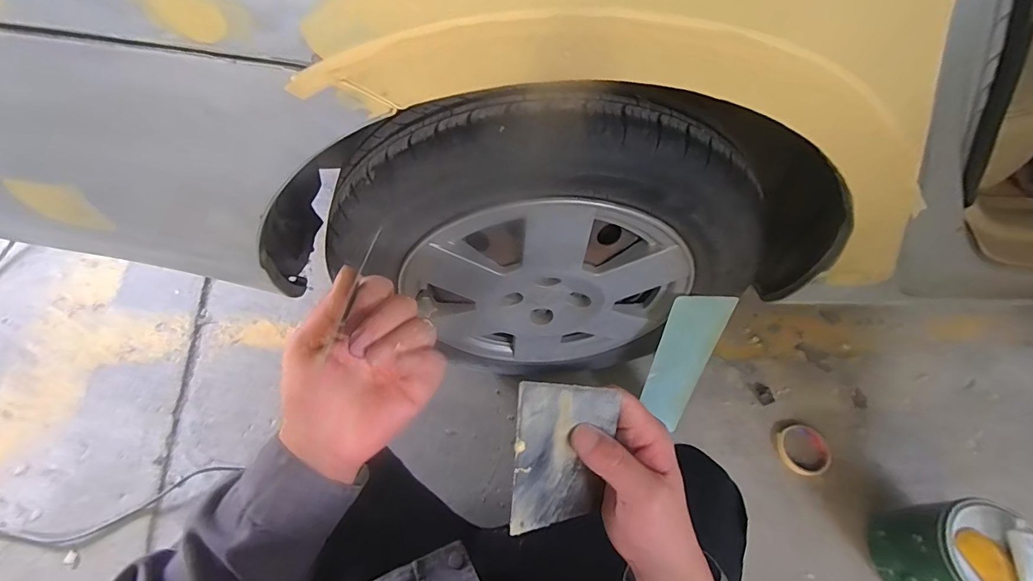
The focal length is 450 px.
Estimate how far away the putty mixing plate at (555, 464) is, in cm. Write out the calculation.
Opposite edges: (528, 381), (528, 532)
True size ≈ 10.4 cm
Apparent size = 532 - 381 = 151 px
Distance from the camera = focal length × true size / apparent size = 450 × 10.4 / 151 = 31.0 cm
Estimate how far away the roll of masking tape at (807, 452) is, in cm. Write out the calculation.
Opposite edges: (776, 449), (830, 449)
True size ≈ 9.9 cm
Apparent size = 830 - 776 = 54 px
Distance from the camera = focal length × true size / apparent size = 450 × 9.9 / 54 = 82.5 cm
